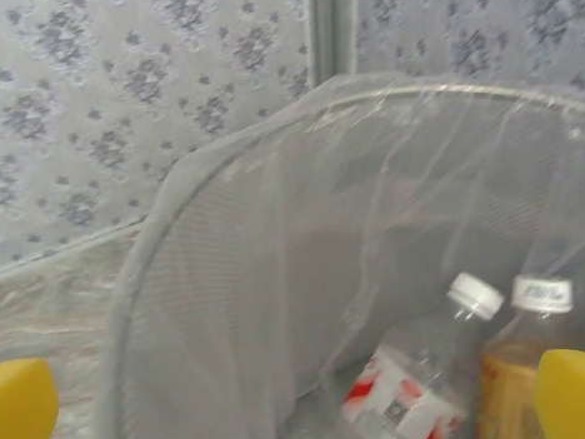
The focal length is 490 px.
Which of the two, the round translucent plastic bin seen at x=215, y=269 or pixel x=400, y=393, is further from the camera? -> pixel x=400, y=393
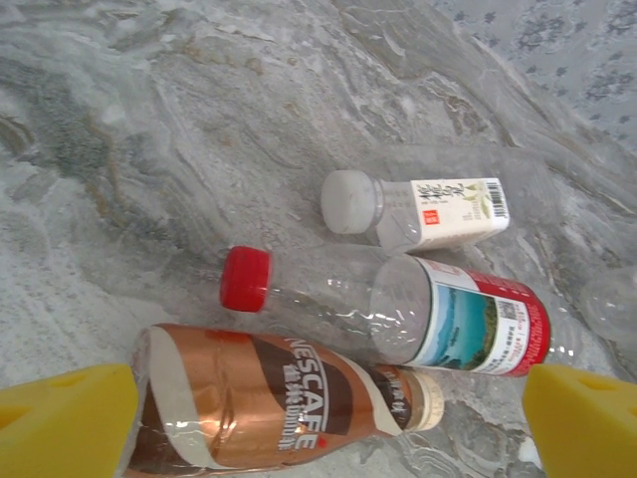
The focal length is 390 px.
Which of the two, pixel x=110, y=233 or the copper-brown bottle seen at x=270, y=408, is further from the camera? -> pixel x=110, y=233
